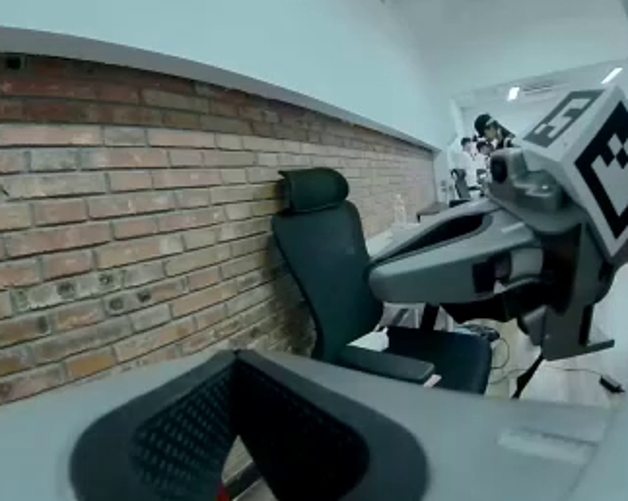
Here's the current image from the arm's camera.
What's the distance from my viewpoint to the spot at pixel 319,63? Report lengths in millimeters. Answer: 1114mm.
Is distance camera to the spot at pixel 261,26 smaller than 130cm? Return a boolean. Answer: true
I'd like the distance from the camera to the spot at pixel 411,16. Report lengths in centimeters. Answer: 285.8cm, roughly.
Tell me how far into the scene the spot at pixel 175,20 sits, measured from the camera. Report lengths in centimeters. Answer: About 53.1cm from the camera.
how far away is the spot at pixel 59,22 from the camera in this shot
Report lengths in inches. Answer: It's roughly 12.1in from the lens.
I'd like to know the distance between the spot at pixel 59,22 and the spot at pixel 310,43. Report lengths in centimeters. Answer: approx 98.8cm
